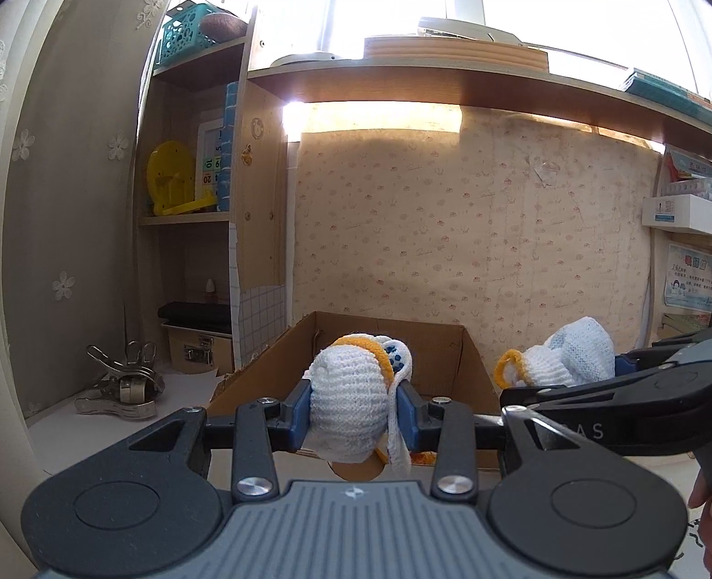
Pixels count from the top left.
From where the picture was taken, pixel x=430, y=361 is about 48.0 centimeters away.
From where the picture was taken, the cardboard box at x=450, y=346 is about 47.3 centimeters away.
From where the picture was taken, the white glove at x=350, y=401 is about 12.7 centimeters away.
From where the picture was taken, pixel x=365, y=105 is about 45.9 centimeters away.
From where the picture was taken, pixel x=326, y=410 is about 12.7 centimeters away.
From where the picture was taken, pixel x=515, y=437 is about 7.4 centimeters away.
